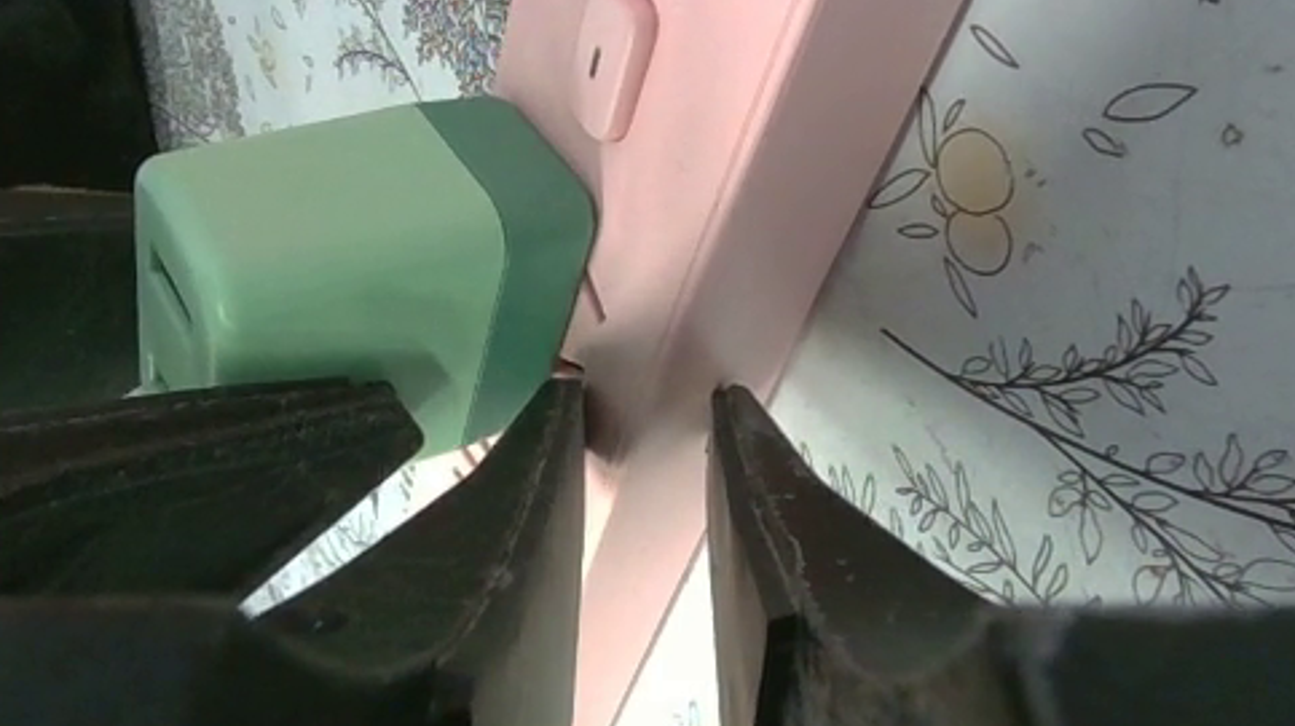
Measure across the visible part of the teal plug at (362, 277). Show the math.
True size ~ 4.8 cm
Edges: (140, 277), (580, 277)
Apparent size = 580 - 140 = 440 px
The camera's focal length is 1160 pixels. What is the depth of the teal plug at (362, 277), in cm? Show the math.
Distance from the camera = focal length * true size / apparent size = 1160 * 4.8 / 440 = 12.7 cm
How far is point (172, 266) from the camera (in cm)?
11.8
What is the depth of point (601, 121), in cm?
12.7
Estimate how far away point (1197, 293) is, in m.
0.11
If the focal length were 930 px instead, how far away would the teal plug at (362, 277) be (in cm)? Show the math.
Distance from the camera = focal length * true size / apparent size = 930 * 4.8 / 440 = 10.1 cm
